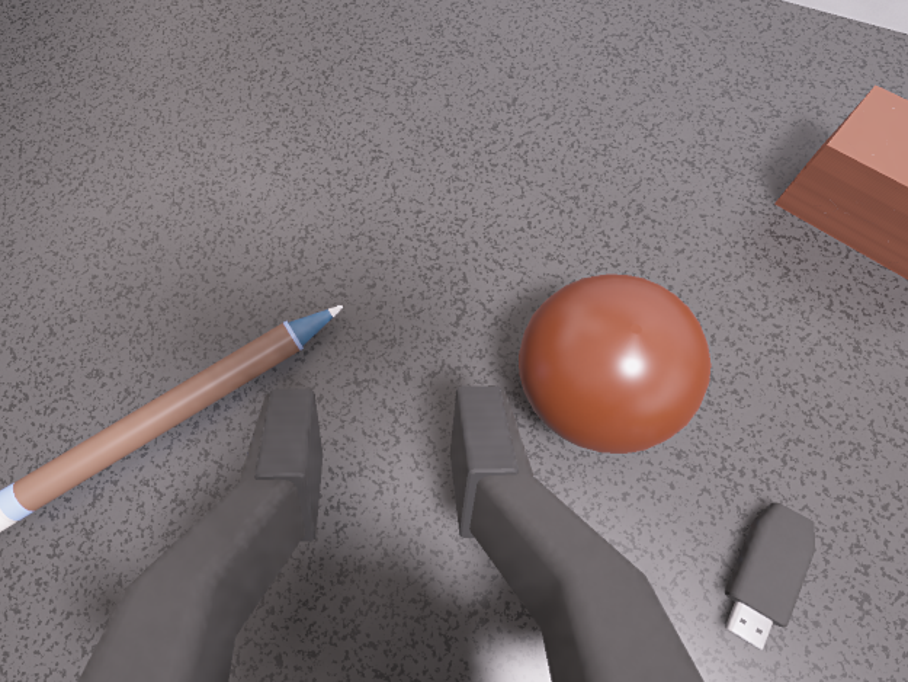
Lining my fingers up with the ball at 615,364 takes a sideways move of 5 centimeters to the right.
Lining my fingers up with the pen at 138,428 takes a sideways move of 7 centimeters to the left.
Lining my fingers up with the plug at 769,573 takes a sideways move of 9 centimeters to the right.
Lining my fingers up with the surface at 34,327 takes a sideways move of 11 centimeters to the left.
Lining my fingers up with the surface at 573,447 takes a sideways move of 5 centimeters to the right.
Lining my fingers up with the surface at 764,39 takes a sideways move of 13 centimeters to the right.
